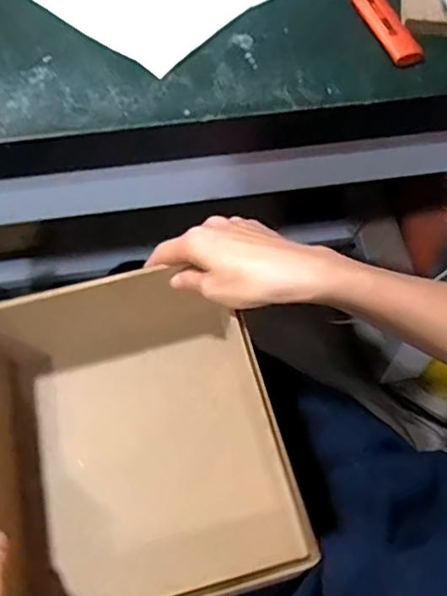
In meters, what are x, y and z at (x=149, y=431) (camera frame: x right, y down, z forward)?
(-0.066, 0.120, 0.500)

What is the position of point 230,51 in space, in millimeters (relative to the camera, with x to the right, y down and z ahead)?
(6, -188, 436)

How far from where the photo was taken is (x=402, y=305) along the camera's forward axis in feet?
1.29

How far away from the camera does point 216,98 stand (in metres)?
0.41

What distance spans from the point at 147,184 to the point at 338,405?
0.28 meters

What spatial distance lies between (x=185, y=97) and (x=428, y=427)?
844 mm

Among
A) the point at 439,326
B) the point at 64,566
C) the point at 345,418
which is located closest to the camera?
the point at 439,326

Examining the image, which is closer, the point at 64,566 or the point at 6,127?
the point at 6,127

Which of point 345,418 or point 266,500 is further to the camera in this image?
point 345,418

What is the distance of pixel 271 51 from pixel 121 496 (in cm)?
37.9

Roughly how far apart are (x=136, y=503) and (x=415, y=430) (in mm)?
732

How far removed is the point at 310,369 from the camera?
3.574ft

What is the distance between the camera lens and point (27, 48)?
1.434 feet

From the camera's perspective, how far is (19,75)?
1.394ft

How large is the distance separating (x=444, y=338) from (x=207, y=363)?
0.709ft

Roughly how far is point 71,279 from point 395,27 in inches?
30.12

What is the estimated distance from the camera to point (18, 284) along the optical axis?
1.04m

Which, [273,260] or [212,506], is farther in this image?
[212,506]

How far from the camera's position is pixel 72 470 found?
1.582ft

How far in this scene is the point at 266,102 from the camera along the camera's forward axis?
40.9cm

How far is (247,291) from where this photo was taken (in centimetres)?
41.0

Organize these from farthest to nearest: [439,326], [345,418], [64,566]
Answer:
[345,418] → [64,566] → [439,326]

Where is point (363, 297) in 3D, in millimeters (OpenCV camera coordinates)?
(99, 0, 393)
